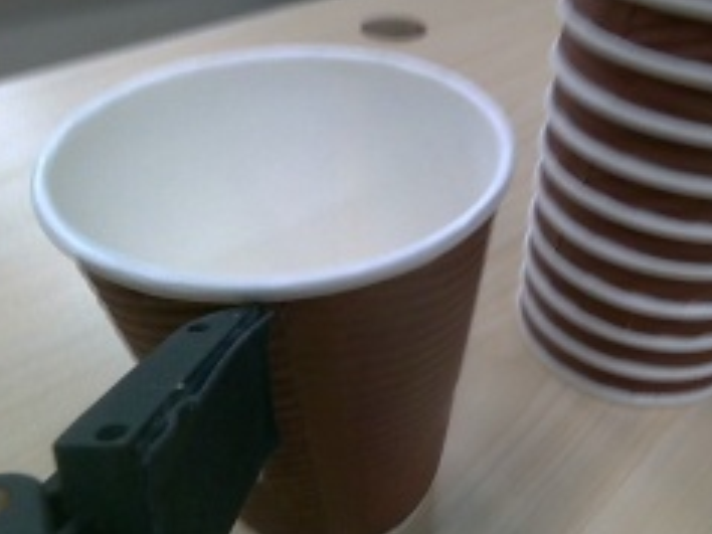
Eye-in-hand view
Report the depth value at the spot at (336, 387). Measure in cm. 12.3 centimeters from the camera.
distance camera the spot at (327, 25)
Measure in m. Roughly 0.496 meters from the viewpoint.
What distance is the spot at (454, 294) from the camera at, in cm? Looks like 12.5 centimeters.
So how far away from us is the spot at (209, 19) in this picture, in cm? About 160.2 centimeters from the camera.
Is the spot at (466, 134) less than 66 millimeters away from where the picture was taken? No
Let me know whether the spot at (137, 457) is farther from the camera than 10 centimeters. No
